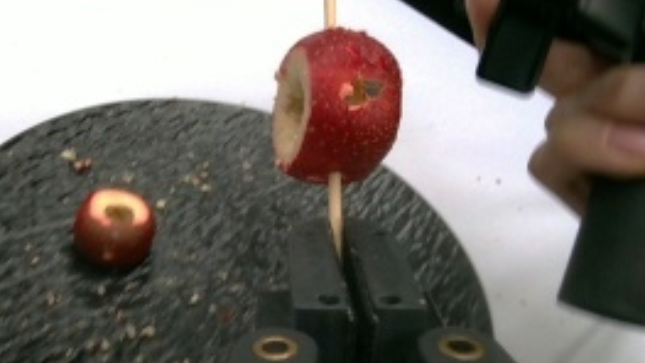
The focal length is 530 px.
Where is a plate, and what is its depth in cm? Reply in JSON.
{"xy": [6, 307], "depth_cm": 16.8}
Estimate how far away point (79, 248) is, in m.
0.194
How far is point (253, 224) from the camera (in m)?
0.238
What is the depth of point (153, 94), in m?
0.312
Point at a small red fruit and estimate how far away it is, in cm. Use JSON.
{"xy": [114, 226], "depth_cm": 19.0}
